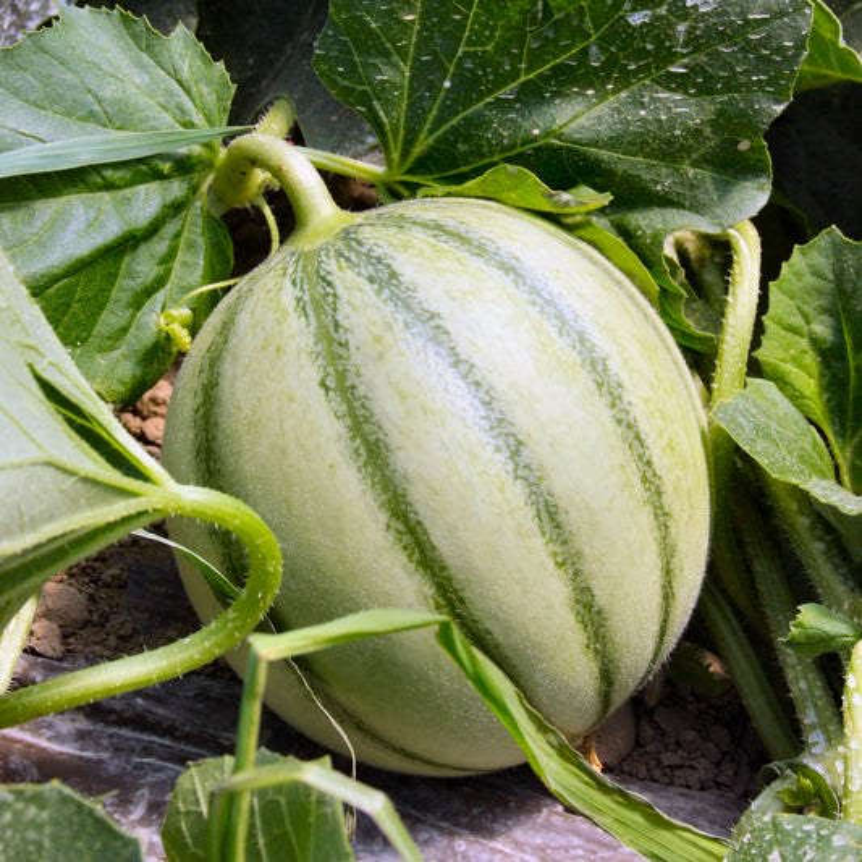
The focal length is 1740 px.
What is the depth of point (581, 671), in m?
0.452
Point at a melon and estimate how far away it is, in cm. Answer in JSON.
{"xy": [450, 469], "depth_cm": 42.7}
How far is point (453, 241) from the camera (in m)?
0.456
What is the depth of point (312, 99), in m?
0.585
